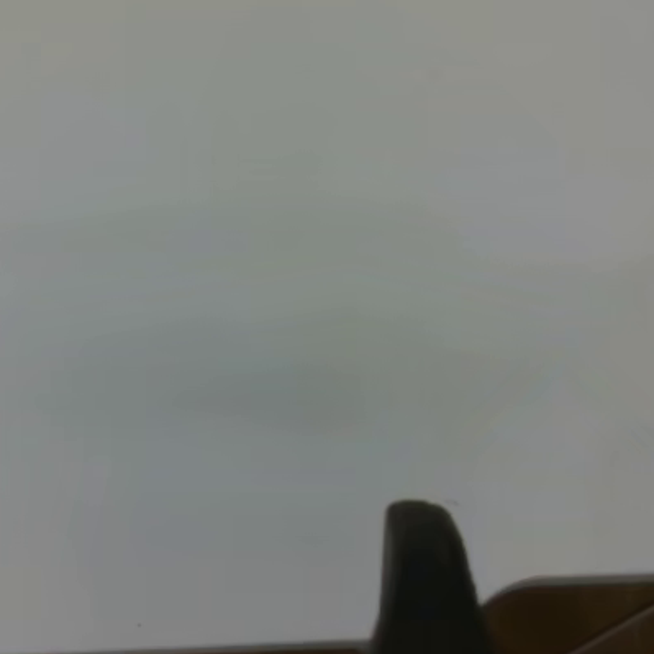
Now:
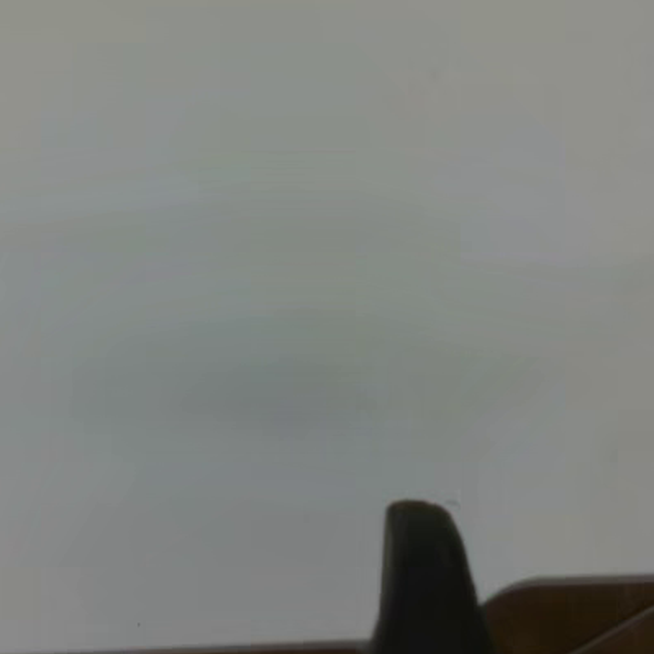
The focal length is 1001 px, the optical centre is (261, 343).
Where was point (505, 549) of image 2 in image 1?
[506, 550]
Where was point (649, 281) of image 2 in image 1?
[650, 280]
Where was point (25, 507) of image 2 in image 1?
[24, 507]
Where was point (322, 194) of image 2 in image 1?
[321, 194]
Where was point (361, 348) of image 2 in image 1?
[361, 348]
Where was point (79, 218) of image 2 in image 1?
[78, 219]
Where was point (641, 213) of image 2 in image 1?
[642, 213]
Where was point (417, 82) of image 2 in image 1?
[417, 82]
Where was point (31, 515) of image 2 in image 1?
[31, 516]
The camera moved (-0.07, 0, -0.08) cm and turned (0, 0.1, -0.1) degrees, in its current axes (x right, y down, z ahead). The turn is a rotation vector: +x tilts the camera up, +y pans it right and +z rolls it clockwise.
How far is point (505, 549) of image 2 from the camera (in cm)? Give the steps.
In image 1: (506, 550)
Lens distortion: small
Without the rotation = (506, 550) rotated by (0, -0.1, 0.1) degrees = (504, 550)
Disparity in x = 504 − 505 = -1 px, too small to triangulate
Depth ≈ 43.7 cm
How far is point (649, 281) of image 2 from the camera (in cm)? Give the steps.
In image 1: (650, 280)
Lens distortion: small
Without the rotation = (650, 280) rotated by (0, -0.1, 0.1) degrees = (648, 281)
Disparity in x = 648 − 649 = -1 px, too small to triangulate
Depth ≈ 49.0 cm
